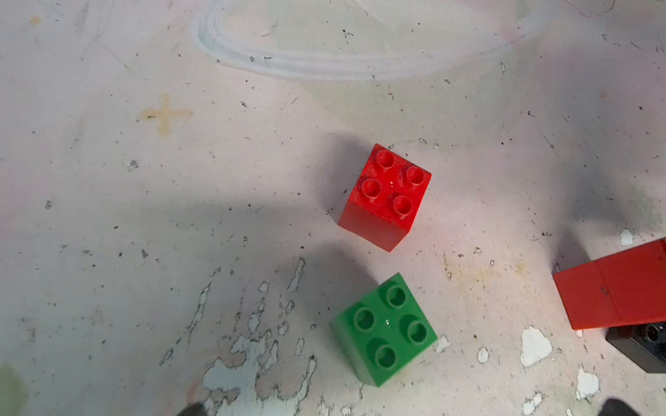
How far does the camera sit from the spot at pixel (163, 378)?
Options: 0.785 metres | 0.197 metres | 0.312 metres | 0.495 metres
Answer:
0.197 metres
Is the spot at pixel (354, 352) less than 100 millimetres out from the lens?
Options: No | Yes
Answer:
No
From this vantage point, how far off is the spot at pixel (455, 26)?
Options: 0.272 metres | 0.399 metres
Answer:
0.272 metres
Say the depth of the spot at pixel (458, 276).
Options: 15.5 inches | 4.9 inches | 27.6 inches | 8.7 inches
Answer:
8.7 inches
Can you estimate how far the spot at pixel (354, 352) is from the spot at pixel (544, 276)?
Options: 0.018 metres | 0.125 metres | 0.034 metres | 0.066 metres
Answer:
0.125 metres
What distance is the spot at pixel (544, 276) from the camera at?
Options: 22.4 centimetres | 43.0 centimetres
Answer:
22.4 centimetres
